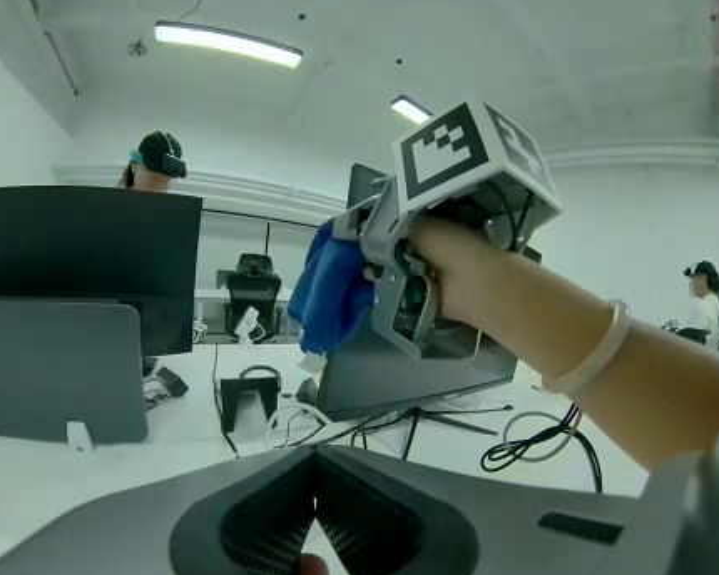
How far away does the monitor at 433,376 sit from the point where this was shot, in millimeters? That's 451 millimeters.
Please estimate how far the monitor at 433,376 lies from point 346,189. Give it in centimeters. Roughly 334.8 centimeters.
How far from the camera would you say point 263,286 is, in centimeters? It's roughly 232.6 centimeters from the lens.
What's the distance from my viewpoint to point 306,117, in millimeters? 3006 millimeters, roughly.
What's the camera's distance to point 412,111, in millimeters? Somewhere near 2364 millimeters.
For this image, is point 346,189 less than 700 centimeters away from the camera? Yes.
